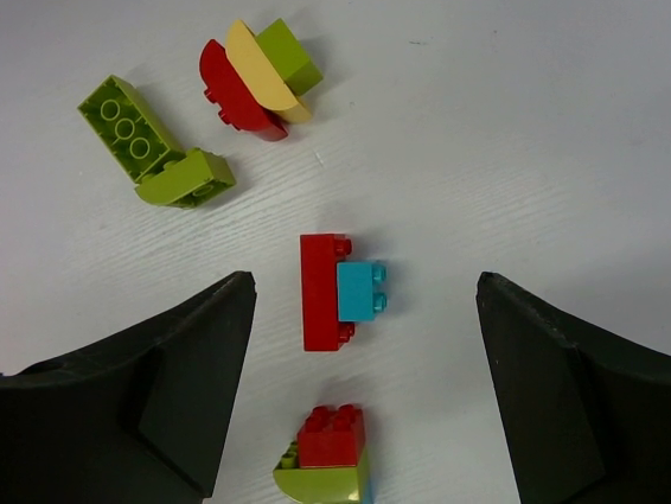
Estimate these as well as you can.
[request] A crop window is centered on the green lego near (115, 112). To re-center it on the red lego near (242, 113), which way should it slide, right or left?
[reply] right
[request] If the lime-green lego near (279, 44) and the green lego near (115, 112) swapped places, which way would the green lego near (115, 112) have to move across the image, right or left?
[reply] right
